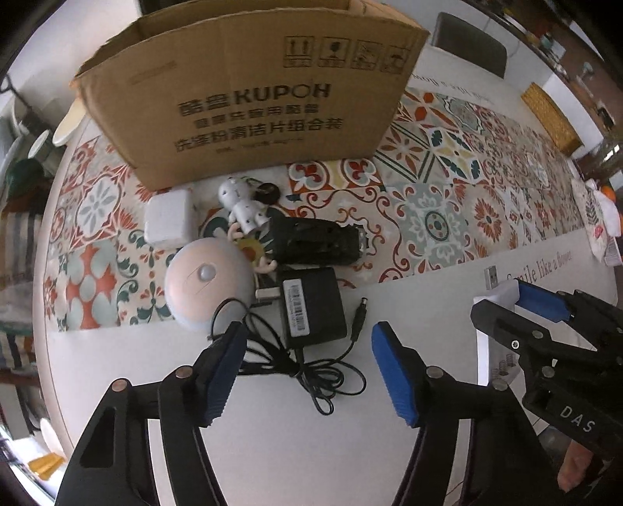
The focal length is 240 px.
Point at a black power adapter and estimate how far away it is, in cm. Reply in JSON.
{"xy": [310, 301], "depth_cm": 15.5}
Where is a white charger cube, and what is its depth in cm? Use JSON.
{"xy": [169, 213], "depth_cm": 16.5}
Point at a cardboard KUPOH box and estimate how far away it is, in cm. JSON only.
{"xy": [204, 88], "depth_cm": 10.8}
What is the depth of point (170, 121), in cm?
12.4
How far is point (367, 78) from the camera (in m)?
0.122
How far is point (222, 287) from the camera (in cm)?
14.9
